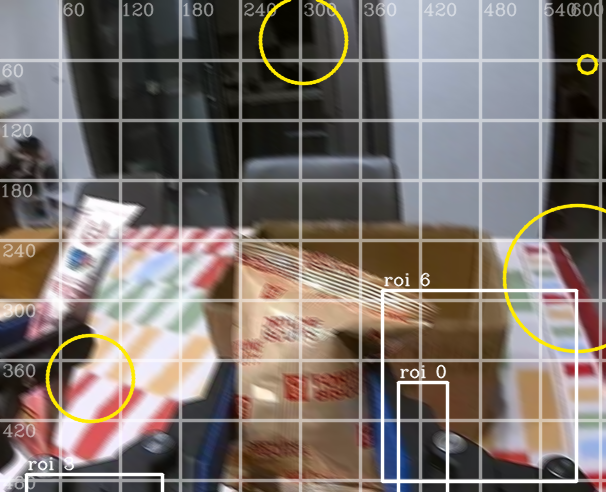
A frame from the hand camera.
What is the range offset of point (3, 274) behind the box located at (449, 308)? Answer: 21.6 cm.
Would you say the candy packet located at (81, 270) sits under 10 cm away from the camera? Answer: No.
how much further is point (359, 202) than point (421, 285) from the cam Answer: 42.6 cm.
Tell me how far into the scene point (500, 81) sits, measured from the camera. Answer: 113.3 cm.
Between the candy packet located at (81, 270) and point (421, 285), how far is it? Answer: 33.1 cm.
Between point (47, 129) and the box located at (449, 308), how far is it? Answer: 235.7 cm.
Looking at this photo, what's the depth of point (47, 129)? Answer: 188.2 cm.
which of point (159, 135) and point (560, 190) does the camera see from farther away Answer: Point (560, 190).
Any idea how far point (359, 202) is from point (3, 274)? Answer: 75.9 cm.
